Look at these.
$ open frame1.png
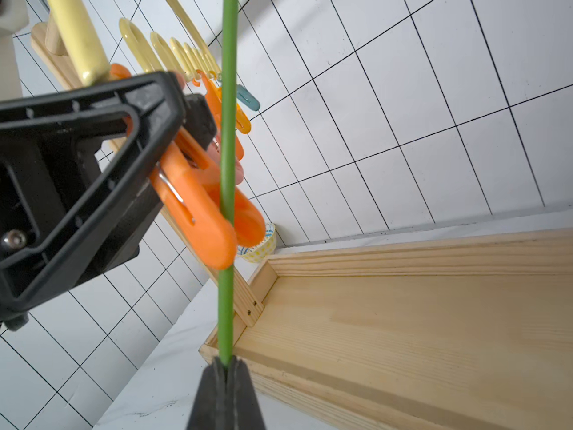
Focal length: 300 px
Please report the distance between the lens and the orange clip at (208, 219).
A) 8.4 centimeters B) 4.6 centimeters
A
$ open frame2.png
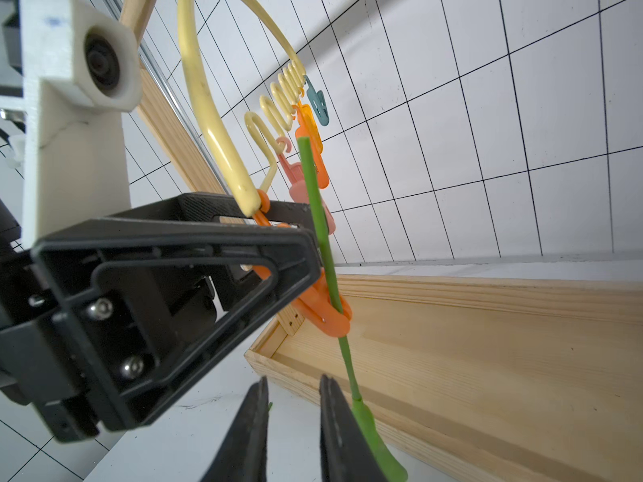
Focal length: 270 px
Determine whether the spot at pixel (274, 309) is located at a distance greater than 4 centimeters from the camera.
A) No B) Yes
B
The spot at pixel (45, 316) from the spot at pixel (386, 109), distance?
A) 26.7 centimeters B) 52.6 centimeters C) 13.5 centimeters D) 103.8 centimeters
B
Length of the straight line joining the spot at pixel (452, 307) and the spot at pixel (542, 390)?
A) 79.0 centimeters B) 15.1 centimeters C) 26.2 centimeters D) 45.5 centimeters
B
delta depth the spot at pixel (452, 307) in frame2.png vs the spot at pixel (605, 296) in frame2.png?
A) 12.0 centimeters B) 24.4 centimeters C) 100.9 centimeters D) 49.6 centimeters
A
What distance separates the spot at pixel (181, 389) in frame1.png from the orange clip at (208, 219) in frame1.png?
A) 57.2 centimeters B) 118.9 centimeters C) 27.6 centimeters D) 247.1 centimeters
A
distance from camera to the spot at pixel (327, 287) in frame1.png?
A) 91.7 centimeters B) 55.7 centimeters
B
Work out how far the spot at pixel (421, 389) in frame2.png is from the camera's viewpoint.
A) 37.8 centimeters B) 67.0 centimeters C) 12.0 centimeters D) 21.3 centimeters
A
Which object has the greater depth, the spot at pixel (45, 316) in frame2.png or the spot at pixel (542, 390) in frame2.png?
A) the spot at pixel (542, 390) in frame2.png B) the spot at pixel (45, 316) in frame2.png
A
